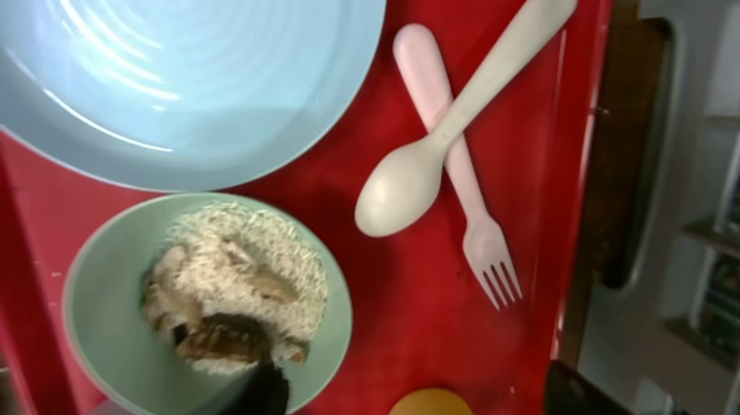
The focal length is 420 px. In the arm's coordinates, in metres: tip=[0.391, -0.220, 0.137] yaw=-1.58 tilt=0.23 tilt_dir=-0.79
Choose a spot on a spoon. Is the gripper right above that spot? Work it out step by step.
Spoon: at (401, 188)
Going straight down, the gripper lands at: (373, 235)
Gap right in the picture: about 0.014 m
Gap up in the picture: about 0.023 m
Picture right, in the arm's axes = (cos(yaw), sin(yaw)) = (cos(-1.58), sin(-1.58)) = (-0.009, -1.000)
Picture up, in the arm's axes = (-sin(yaw), cos(yaw)) = (1.000, -0.009)
Move = gap right * picture right + gap up * picture up = 0.014 * (-0.009, -1.000) + 0.023 * (1.000, -0.009) = (0.023, -0.014) m
Goal = tip + move = (0.391, -0.220) + (0.023, -0.014) = (0.414, -0.234) m
Distance to move = sqrt(0.023^2 + (-0.014)^2) = 0.027 m
Lined up (within 0.02 m)? 0.027 >= 0.02, so no
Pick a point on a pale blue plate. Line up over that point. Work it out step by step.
Pale blue plate: at (171, 95)
Going straight down, the gripper lands at: (373, 235)
Gap right in the picture: about -0.091 m
Gap up in the picture: about 0.064 m
Picture right, in the arm's axes = (cos(yaw), sin(yaw)) = (cos(-1.58), sin(-1.58)) = (-0.009, -1.000)
Picture up, in the arm's axes = (-sin(yaw), cos(yaw)) = (1.000, -0.009)
Move = gap right * picture right + gap up * picture up = -0.091 * (-0.009, -1.000) + 0.064 * (1.000, -0.009) = (0.065, 0.090) m
Goal = tip + move = (0.391, -0.220) + (0.065, 0.090) = (0.456, -0.130) m
Distance to move = sqrt(0.065^2 + 0.090^2) = 0.111 m
Lined up already (within 0.02 m)? 0.111 >= 0.02, so no
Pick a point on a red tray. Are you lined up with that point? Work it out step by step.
Red tray: at (435, 340)
Going straight down, the gripper lands at: (373, 235)
Gap right in the picture: about 0.039 m
Gap up in the picture: about -0.079 m
Picture right, in the arm's axes = (cos(yaw), sin(yaw)) = (cos(-1.58), sin(-1.58)) = (-0.009, -1.000)
Picture up, in the arm's axes = (-sin(yaw), cos(yaw)) = (1.000, -0.009)
Move = gap right * picture right + gap up * picture up = 0.039 * (-0.009, -1.000) + (-0.079) * (1.000, -0.009) = (-0.079, -0.038) m
Goal = tip + move = (0.391, -0.220) + (-0.079, -0.038) = (0.312, -0.258) m
Distance to move = sqrt((-0.079)^2 + (-0.038)^2) = 0.088 m
Lined up (within 0.02 m)? 0.088 >= 0.02, so no
